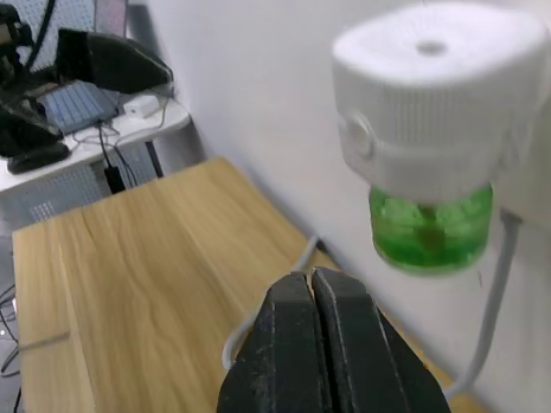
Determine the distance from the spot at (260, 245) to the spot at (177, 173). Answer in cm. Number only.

25.1

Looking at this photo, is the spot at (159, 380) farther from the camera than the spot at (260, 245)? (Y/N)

N

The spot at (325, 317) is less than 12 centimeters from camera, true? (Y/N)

Y

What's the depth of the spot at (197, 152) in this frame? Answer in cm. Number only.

96.9

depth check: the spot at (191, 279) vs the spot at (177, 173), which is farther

spot at (177, 173)

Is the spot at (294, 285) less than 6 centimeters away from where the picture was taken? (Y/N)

N

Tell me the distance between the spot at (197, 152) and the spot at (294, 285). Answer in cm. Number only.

90.6

